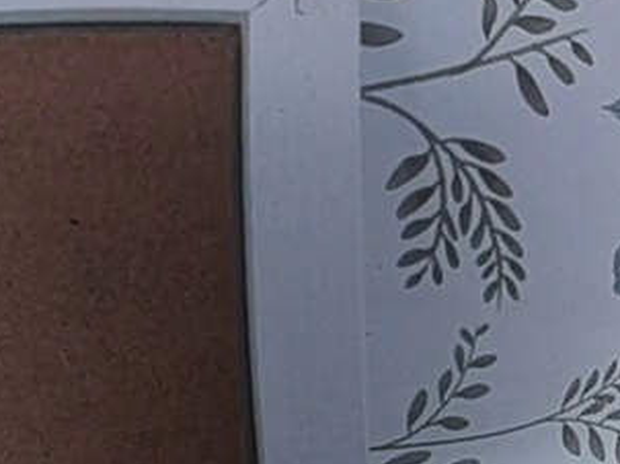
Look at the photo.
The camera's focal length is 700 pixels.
Q1. From where this photo was taken, how far away is pixel (257, 382), in centimetres? Roughly is fine. Use a full sentence.
A1. In this image, the depth of pixel (257, 382) is roughly 10 cm.

Q2. Pixel (563, 239) and pixel (148, 235): which of them is farther from the lens? Use a full sentence.
A2. Out of pixel (563, 239) and pixel (148, 235), the one further from the camera is pixel (563, 239).

Q3. Checking: how far is pixel (460, 228) from my camera right now, in centimetres? Roughly is fine. Use a full sentence.
A3. Along the camera's viewing axis, pixel (460, 228) is 11 cm out.

Q4. Say the depth of pixel (491, 218). Use centimetres. Roughly is fine. Use a full sentence.
A4. From where the picture was taken, pixel (491, 218) is about 11 cm away.

Q5. the depth at pixel (40, 325), in centimetres? Roughly is fine. Use a full sentence.
A5. From the lens, pixel (40, 325) is about 9 cm away.

Q6. Could you tell me how far apart pixel (491, 218) and pixel (68, 356) really are, in centimetres? Roughly is fine. Use a full sentence.
A6. From pixel (491, 218) to pixel (68, 356) it is 7 cm.

Q7. Pixel (257, 382) to pixel (40, 325), how far, in centimetres? Roughly is fine. Use a full sentence.
A7. The Euclidean distance from pixel (257, 382) to pixel (40, 325) measures 3 cm.

